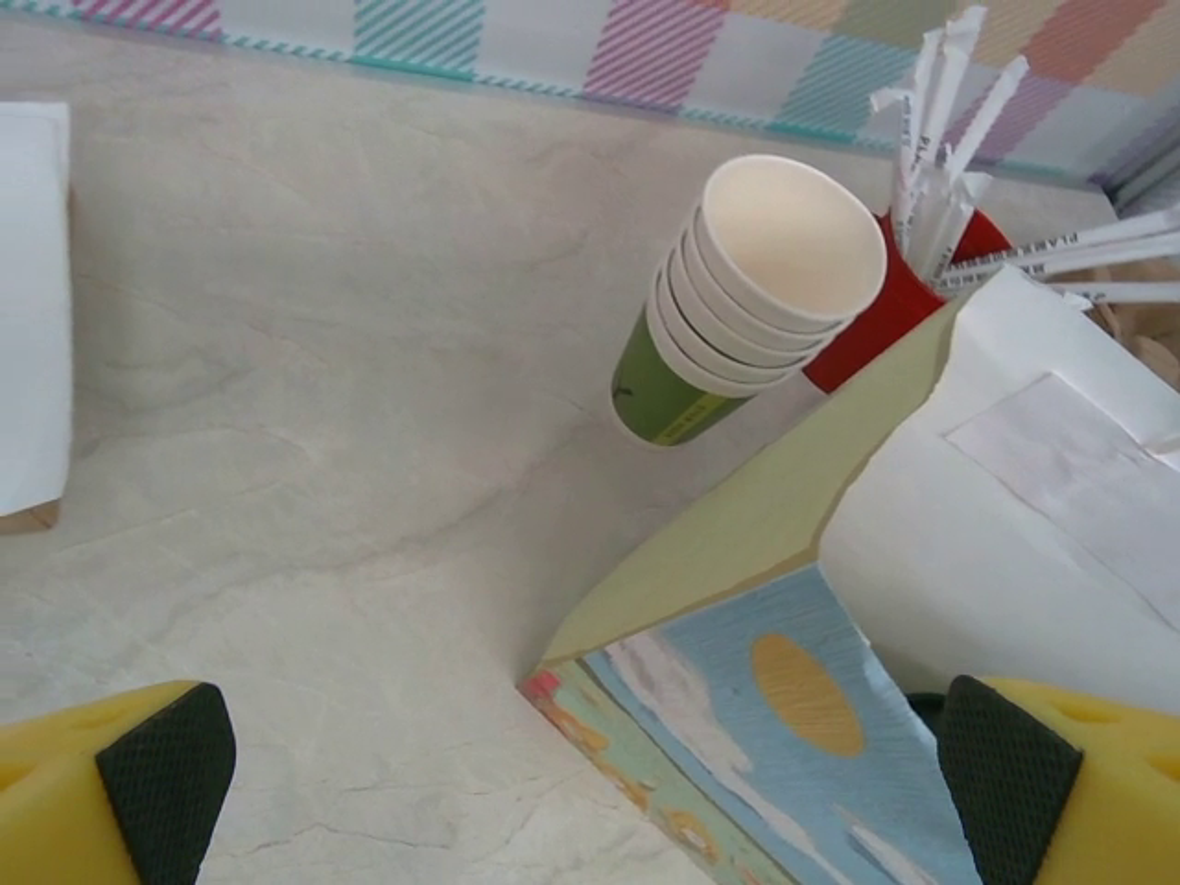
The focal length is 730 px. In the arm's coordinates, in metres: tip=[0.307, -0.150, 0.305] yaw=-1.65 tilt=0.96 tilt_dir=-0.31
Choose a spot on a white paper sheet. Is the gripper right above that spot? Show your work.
White paper sheet: pixel (961, 579)
Spot straight below the gripper: (393, 788)
Error right in the picture ≈ 0.183 m
Error up in the picture ≈ 0.065 m
Picture right, in the arm's axes = (cos(yaw), sin(yaw)) = (cos(-1.65), sin(-1.65)) = (-0.079, -0.997)
Picture up, in the arm's axes = (-sin(yaw), cos(yaw)) = (0.997, -0.079)
Move = error right · picture right + error up · picture up = 0.183 · (-0.079, -0.997) + 0.065 · (0.997, -0.079) = (0.050, -0.188) m
New position = tip + move = (0.307, -0.150) + (0.050, -0.188) = (0.357, -0.338) m
Length of the move = √(0.050² + (-0.188)²) = 0.195 m
Lined up (within 0.02 m)? 0.195 ≥ 0.02, so no
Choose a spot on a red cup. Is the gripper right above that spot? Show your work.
Red cup: pixel (904, 303)
Spot straight below the gripper: (393, 788)
Error right in the picture ≈ 0.272 m
Error up in the picture ≈ 0.270 m
Picture right, in the arm's axes = (cos(yaw), sin(yaw)) = (cos(-1.65), sin(-1.65)) = (-0.079, -0.997)
Picture up, in the arm's axes = (-sin(yaw), cos(yaw)) = (0.997, -0.079)
Move = error right · picture right + error up · picture up = 0.272 · (-0.079, -0.997) + 0.270 · (0.997, -0.079) = (0.248, -0.293) m
New position = tip + move = (0.307, -0.150) + (0.248, -0.293) = (0.555, -0.443) m
Length of the move = √(0.248² + (-0.293)²) = 0.384 m
Lined up (within 0.02 m)? 0.384 ≥ 0.02, so no
